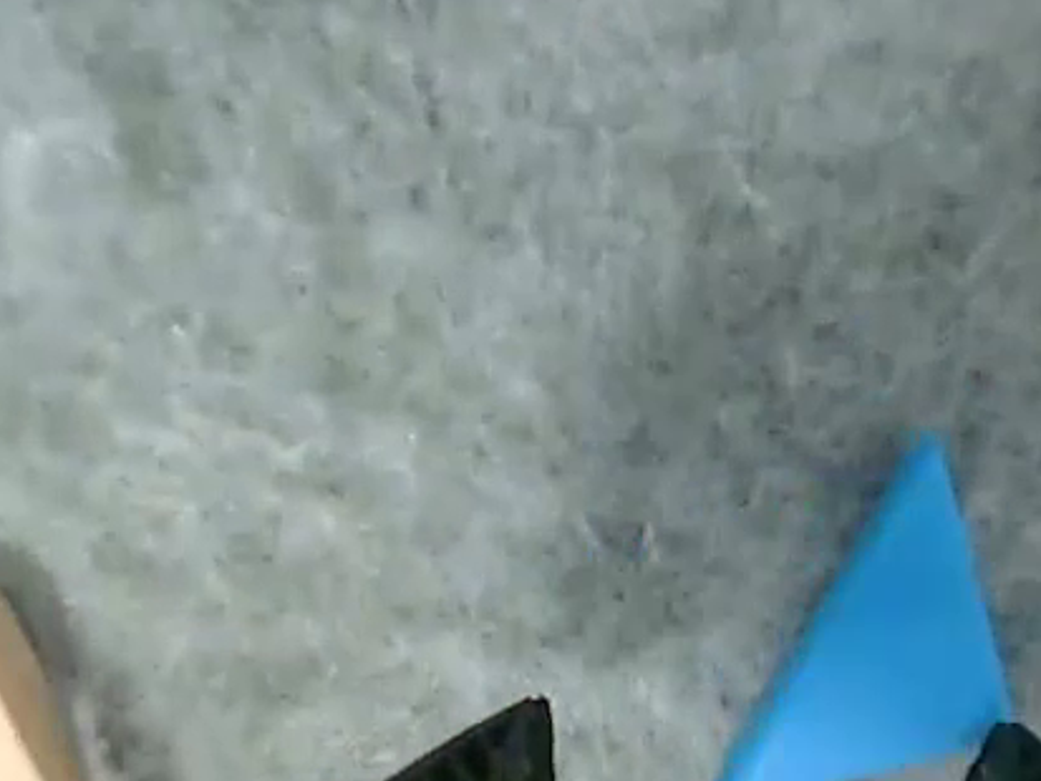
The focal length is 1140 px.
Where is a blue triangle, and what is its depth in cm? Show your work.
Pixel: (888, 638)
Endpoints: (811, 614), (996, 722)
Apparent size = sqrt((996 - 811)^2 + (722 - 614)^2) = 214 px
Actual size ≈ 2.3 cm
Depth = focal length * actual size / apparent size = 1140 * 2.3 / 214 = 12.3 cm
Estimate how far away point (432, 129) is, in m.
0.11
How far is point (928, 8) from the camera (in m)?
0.11
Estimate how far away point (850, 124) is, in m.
0.11
